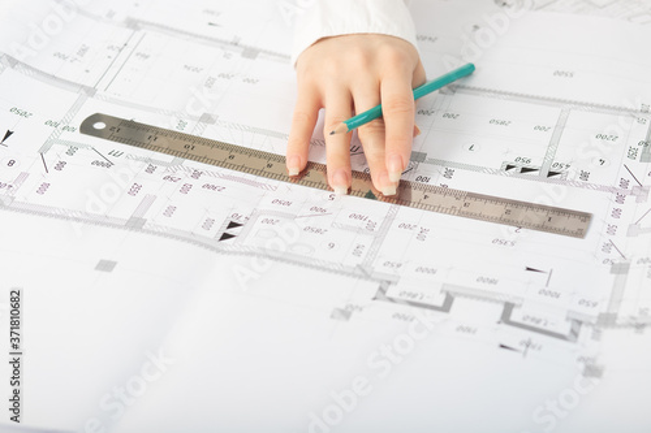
1. What's the distance to the surface at (41, 21) from the camera position?
A) 2.047m
B) 1.325m
C) 0.858m
D) 3.162m
C
2. Where along the depth axis is the green pencil at pixel (417, 95), counting from the camera?
A) 1.312m
B) 0.782m
B
3. How much distance lies between the green pencil at pixel (417, 95) and the metal ruler at pixel (318, 180), point to point?
A) 0.048m
B) 0.088m
C) 0.161m
D) 0.026m
B
4. Which of the surface at (357, 263) or the surface at (358, 21) is the shorter distance from the camera?
A) the surface at (357, 263)
B) the surface at (358, 21)
A
5. Report the point-to-point distance between the surface at (41, 21) and the surface at (567, 238).
A) 0.193m
B) 0.393m
B
6. From the camera's point of view, is the metal ruler at pixel (318, 180) more than 1m away?
A) Yes
B) No
B
7. what is distance between the surface at (357, 263) and the surface at (358, 21)
A) 0.025m
B) 0.096m
C) 0.187m
D) 0.049m
C
